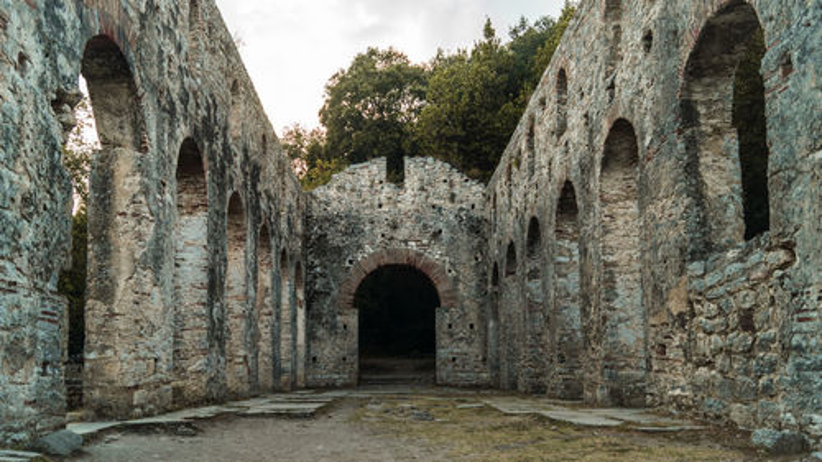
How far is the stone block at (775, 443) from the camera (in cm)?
436.3
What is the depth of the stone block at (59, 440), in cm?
442.2
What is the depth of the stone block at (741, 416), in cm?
533.0
